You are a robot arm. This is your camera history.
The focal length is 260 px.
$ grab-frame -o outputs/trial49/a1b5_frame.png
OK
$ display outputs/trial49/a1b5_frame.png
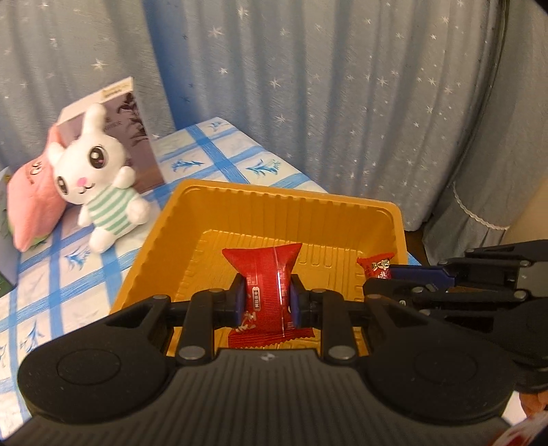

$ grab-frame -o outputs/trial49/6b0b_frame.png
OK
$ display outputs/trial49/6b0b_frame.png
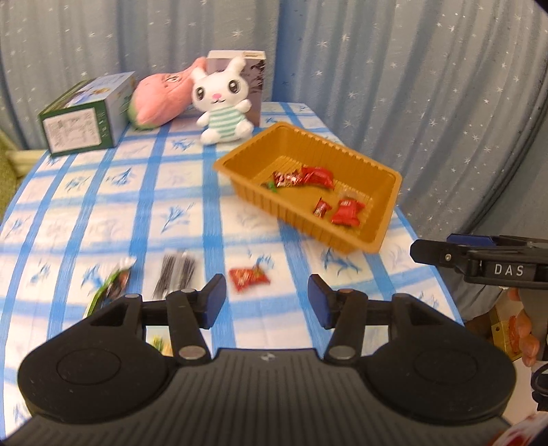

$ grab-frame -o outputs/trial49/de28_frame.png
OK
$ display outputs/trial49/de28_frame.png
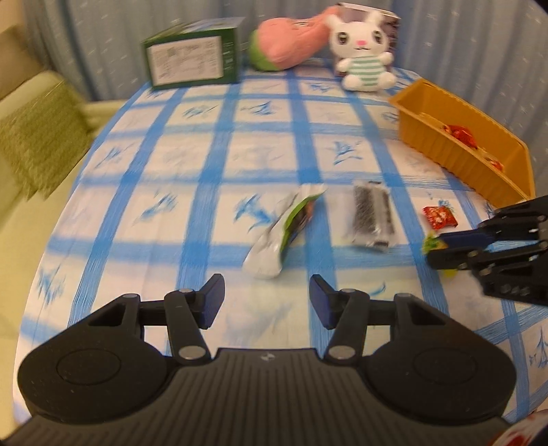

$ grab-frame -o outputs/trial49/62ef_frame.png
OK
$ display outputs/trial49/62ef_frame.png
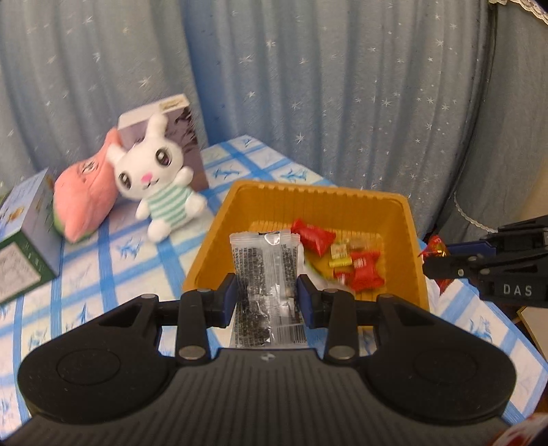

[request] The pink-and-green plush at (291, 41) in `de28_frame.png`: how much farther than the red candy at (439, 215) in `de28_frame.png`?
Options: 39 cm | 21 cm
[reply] 21 cm
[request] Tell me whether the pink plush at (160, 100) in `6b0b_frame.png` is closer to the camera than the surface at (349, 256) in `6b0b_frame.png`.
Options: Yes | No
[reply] No
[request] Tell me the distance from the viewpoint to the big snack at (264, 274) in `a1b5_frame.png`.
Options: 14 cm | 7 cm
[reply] 14 cm
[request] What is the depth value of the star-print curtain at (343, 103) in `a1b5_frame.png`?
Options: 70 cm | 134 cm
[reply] 70 cm
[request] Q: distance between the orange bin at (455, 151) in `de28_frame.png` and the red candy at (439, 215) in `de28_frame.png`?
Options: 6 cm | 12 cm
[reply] 12 cm
